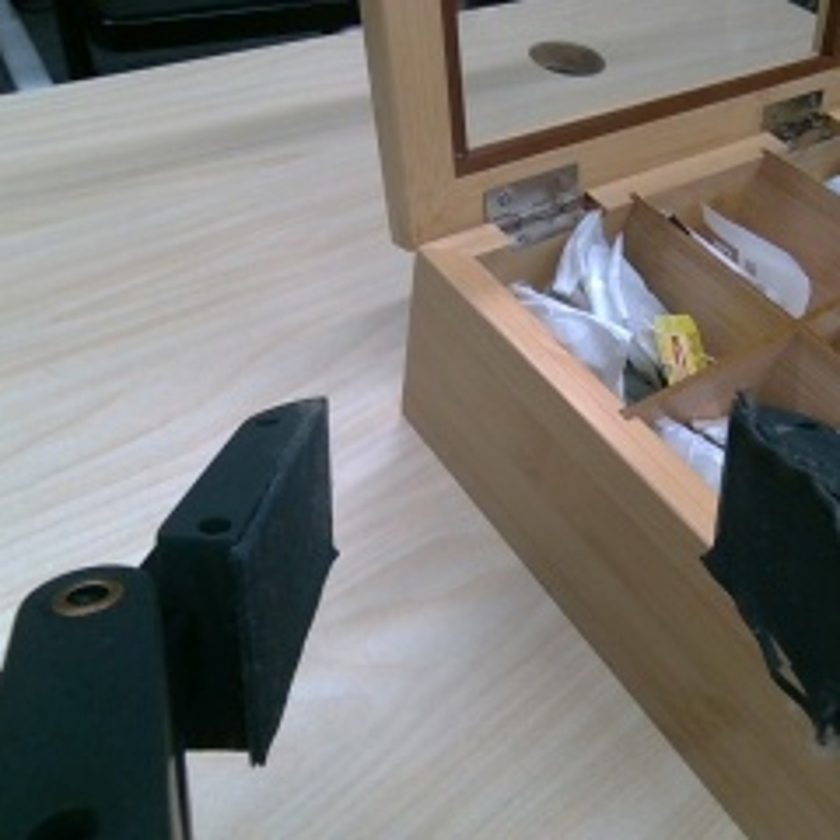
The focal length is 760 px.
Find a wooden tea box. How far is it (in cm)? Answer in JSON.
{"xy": [533, 127], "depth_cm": 23.7}
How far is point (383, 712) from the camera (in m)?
0.21
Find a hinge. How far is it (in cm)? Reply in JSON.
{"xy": [533, 208], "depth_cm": 24.0}
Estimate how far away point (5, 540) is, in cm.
22.5
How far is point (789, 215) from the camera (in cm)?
27.8
